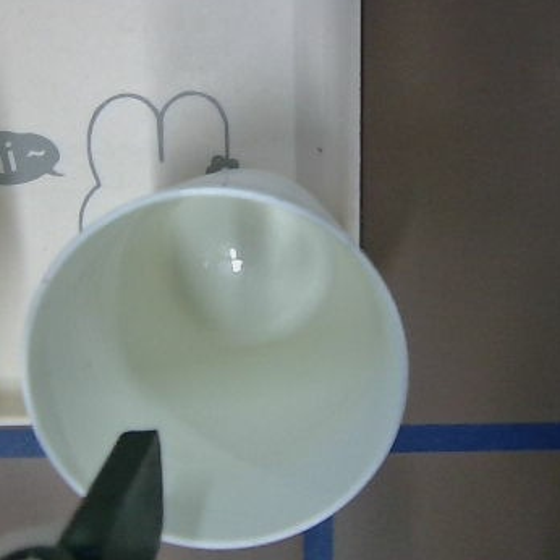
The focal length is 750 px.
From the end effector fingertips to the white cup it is 9.2 cm.
